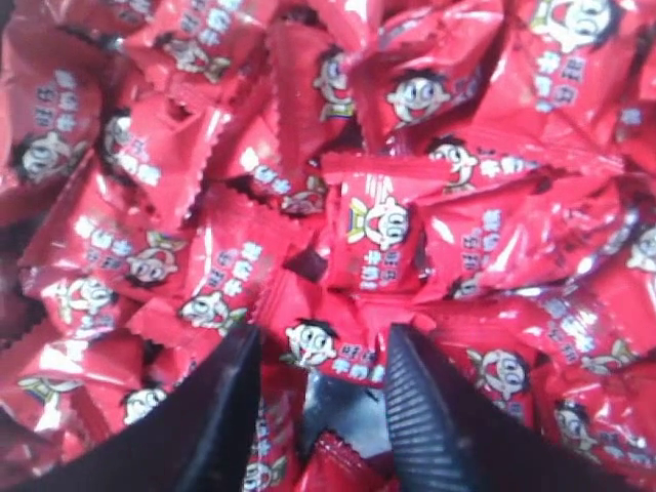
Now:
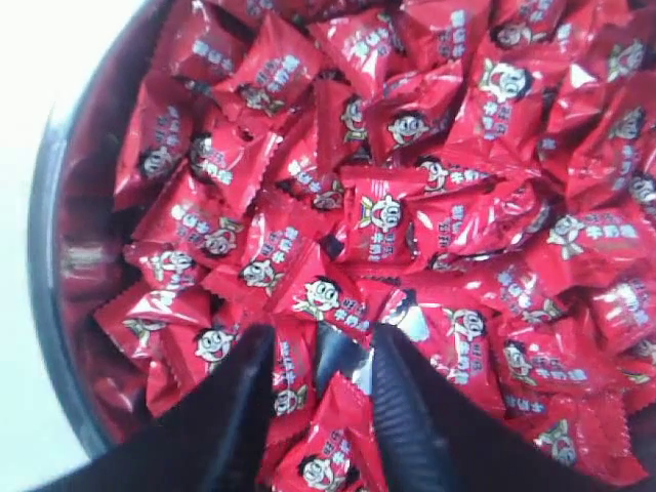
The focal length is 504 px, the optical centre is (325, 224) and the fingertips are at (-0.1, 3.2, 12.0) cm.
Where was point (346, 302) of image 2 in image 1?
[345, 349]
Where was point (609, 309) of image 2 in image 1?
out of view
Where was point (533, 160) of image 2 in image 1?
[611, 142]
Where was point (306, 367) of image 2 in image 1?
[287, 434]
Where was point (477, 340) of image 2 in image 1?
[516, 398]
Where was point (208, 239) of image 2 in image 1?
[133, 262]
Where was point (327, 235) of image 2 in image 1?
[304, 250]
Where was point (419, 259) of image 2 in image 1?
[434, 282]
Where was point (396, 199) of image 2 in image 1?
[401, 203]
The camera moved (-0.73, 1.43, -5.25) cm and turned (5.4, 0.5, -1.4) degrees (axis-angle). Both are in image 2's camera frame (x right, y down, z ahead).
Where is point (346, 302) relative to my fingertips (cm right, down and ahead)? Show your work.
Same point in image 1: (345, 349)
Lens distortion: small
Corrected for the turn = (345, 349) rotated by (-5.4, -0.5, 1.4) degrees = (337, 401)
Parallax in y = 401 - 302 = 99 px
Pixels from centre = 401 - 224 = 177 px
Depth = (focal length * move down - pixels from centre * move ahead) / parallax = (504 * 1.43 - 177 * (-5.25)) / 99 = (720.72 - (-929.25)) / 99 = 1649.97 / 99 = 16.7 cm
Right of the camera = (x - centre x) * depth / focal length = (346 - 325) * 16.7 / 504 = 0.7 cm
Down from the camera = (y - centre y) * depth / focal length = (302 - 224) * 16.7 / 504 = 2.6 cm
Offset = (right, down, depth) - fingertips = (0.7, 2.6, 16.7) - (-0.1, 3.2, 12.0) = (0.8, -0.6, 4.7) cm
Between the fingers? no
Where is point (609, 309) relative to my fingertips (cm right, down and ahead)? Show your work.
Same point in image 1: out of view, so can't triangulate
Depth ~ 15.8 cm
Right of the camera = (x - centre x) * depth / focal length = (609 - 325) * 15.8 / 504 = 8.9 cm
Down from the camera = (y - centre y) * depth / focal length = (309 - 224) * 15.8 / 504 = 2.7 cm
Offset = (right, down, depth) - fingertips = (8.9, 2.7, 15.8) - (-0.1, 3.2, 12.0) = (9.0, -0.5, 3.8) cm
Between the fingers? no
